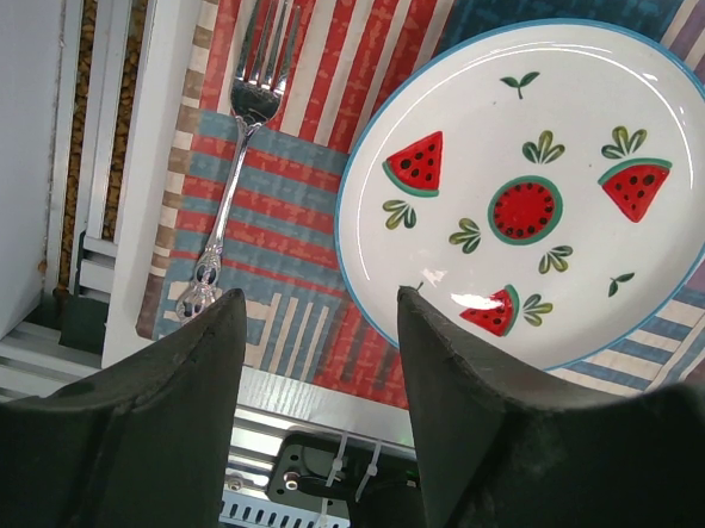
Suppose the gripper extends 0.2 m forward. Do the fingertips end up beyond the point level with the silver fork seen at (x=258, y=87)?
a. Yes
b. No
a. Yes
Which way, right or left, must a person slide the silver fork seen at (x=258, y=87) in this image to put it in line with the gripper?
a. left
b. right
b. right
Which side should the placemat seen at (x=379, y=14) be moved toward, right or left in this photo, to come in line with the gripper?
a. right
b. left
b. left
